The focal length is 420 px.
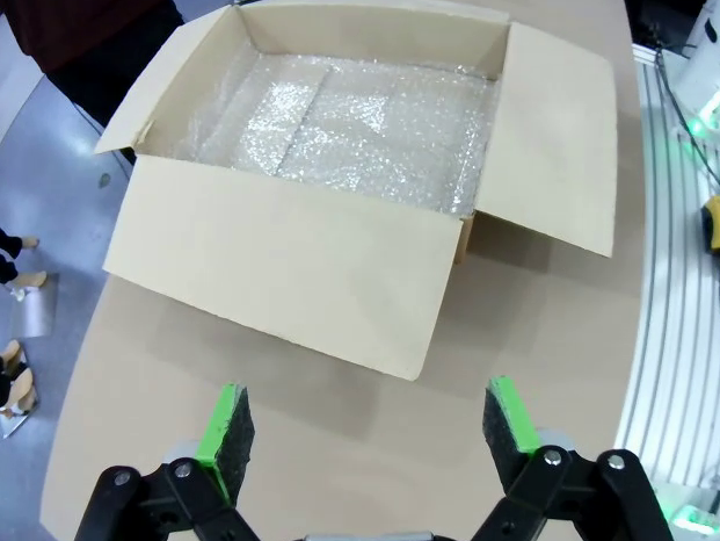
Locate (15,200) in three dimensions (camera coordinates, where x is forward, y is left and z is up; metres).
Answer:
(1.842, 2.010, 0.415)

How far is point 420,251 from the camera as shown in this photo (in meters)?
0.317

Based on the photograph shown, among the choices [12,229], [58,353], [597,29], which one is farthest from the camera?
[12,229]

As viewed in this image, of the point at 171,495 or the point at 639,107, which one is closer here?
the point at 171,495

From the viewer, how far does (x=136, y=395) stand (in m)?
0.408

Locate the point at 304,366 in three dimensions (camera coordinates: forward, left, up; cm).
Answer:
(39.4, 5.3, -9.2)

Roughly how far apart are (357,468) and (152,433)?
22.4 cm

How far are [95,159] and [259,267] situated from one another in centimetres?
200.4

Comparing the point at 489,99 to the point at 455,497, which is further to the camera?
the point at 489,99

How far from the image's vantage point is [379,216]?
0.329m

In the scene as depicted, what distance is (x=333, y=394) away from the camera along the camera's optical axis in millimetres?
380

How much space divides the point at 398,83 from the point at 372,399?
0.372 meters

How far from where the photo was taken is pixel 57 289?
1556mm

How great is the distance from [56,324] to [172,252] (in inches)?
64.37

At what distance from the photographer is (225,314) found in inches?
13.39

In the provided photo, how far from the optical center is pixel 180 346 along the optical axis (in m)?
0.420

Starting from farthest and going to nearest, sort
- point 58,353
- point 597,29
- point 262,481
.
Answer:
point 58,353, point 597,29, point 262,481

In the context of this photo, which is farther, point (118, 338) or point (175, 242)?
point (118, 338)

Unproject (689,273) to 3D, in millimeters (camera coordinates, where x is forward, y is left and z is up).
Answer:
(492, -492, -3)

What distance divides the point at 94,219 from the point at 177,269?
1677mm

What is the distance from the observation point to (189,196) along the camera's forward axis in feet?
1.224

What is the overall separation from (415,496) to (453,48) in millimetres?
482

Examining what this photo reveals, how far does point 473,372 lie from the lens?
0.368 m
